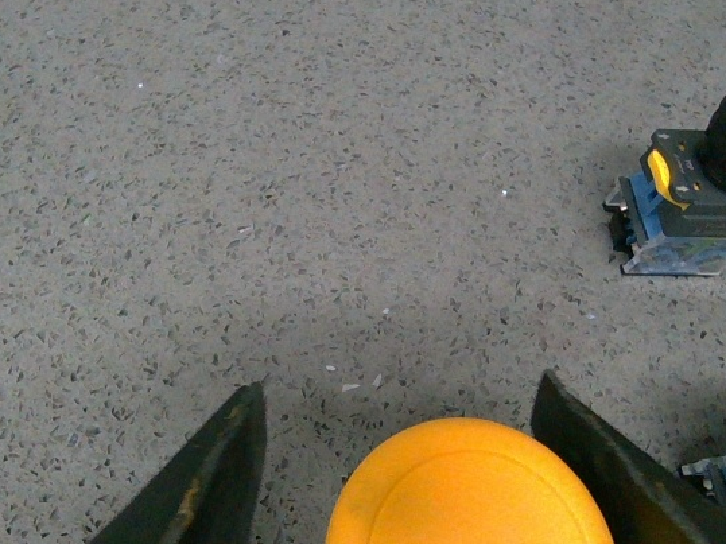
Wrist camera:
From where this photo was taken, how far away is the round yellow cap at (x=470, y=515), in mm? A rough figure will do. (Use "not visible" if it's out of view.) 68
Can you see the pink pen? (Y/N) N
